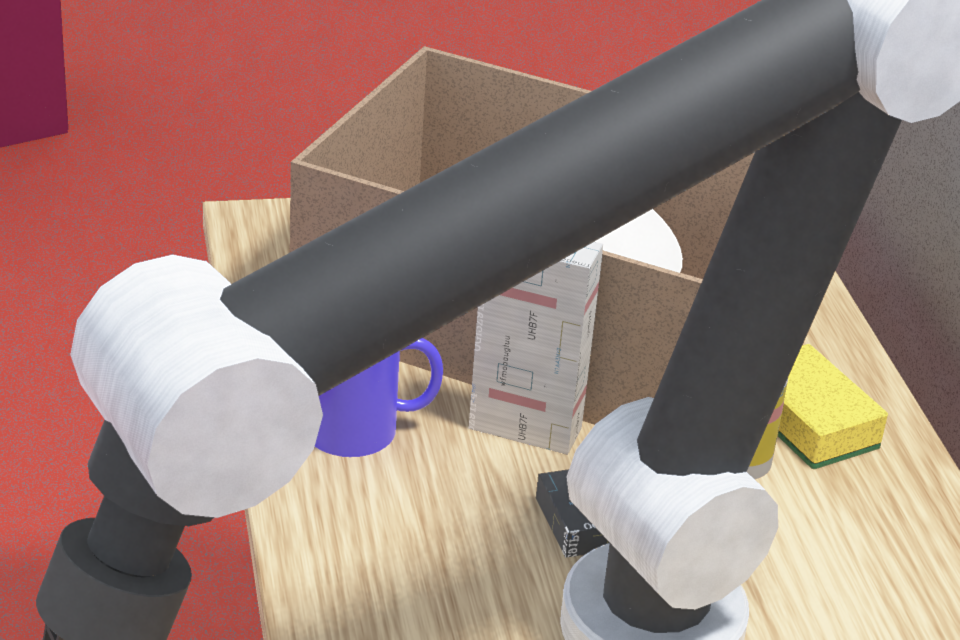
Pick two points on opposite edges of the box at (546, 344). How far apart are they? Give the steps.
Real size ~ 9.3 cm
Edge pixels: (476, 336), (590, 349)
Apparent size = sqrt((590 - 476)**2 + (349 - 336)**2) = 115 px
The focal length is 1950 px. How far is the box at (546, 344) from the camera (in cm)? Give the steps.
Depth = focal length * real size / apparent size = 1950 * 9.3 / 115 = 157.7 cm
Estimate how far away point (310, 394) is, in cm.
108.4
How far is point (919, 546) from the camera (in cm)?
156.4
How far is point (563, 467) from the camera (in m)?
1.619
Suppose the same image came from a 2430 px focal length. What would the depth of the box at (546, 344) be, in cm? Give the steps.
Depth = focal length * real size / apparent size = 2430 * 9.3 / 115 = 196.5 cm
